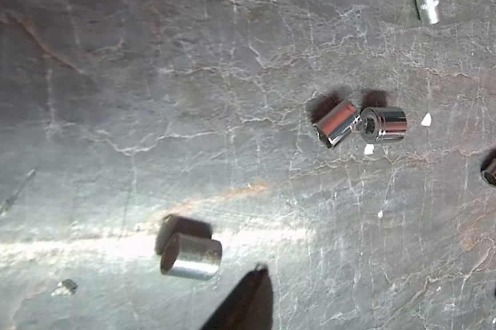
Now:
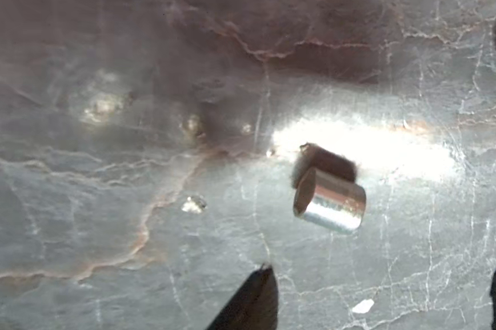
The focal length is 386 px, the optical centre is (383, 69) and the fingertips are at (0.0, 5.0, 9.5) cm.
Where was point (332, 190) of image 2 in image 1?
[194, 247]
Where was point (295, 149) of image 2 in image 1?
[159, 221]
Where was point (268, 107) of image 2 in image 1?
[135, 191]
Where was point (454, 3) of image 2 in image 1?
[277, 95]
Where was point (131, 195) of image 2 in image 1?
[0, 293]
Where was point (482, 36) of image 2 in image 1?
[299, 114]
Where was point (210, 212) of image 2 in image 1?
[80, 292]
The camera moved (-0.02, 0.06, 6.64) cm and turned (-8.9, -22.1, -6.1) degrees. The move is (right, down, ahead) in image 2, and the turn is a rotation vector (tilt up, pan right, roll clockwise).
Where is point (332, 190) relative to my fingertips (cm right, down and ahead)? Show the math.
Match in image 1: (194, 247)
Lens distortion: small, but non-square pixels can throw off triangulation
Estimated depth ~ 12.3 cm
Right of the camera ~ -1.6 cm
Down from the camera ~ 3.6 cm
Offset = (right, down, depth) - fingertips = (-1.6, 3.6, 12.3) - (0.0, 5.0, 9.5) = (-1.6, -1.4, 2.8) cm
Would closing now pinch that exact spot? no
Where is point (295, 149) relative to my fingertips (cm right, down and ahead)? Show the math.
Match in image 1: (159, 221)
Lens distortion: small
With the camera's turn undone = (159, 221) rotated by (8.9, 22.1, 6.1) degrees = (324, 127)
Parallax in x = 324 - 295 = 29 px
Pixels from centre = 324 - 383 = -59 px
Depth = (focal length * move right - pixels from centre * move ahead) / parallax = (386 * (-0.02) - (-59) * 6.64) / 29 = (-7.72 - (-391.76)) / 29 = 384.04 / 29 = 13.2 cm
Right of the camera = (x - centre x) * depth / focal length = (295 - 383) * 13.2 / 386 = -3.0 cm
Down from the camera = (y - centre y) * depth / focal length = (149 - 69) * 13.2 / 386 = 2.7 cm
Offset = (right, down, depth) - fingertips = (-3.0, 2.7, 13.2) - (0.0, 5.0, 9.5) = (-3.0, -2.3, 3.7) cm
Would closing now pinch that exact spot? no
